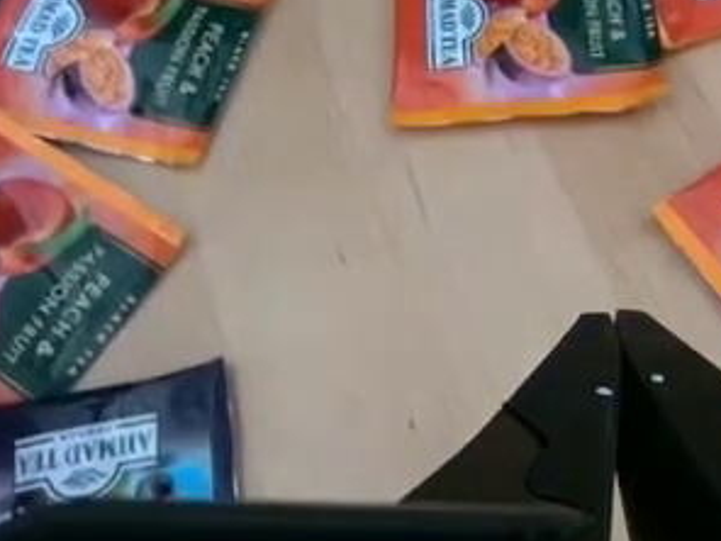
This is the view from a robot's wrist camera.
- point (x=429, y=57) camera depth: 22 centimetres.
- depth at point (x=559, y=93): 21 centimetres.
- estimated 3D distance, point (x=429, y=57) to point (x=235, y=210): 7 centimetres.
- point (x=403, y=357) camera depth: 20 centimetres.
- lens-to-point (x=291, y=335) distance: 20 centimetres.
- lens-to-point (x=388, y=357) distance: 20 centimetres.
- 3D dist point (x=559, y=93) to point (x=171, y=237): 11 centimetres.
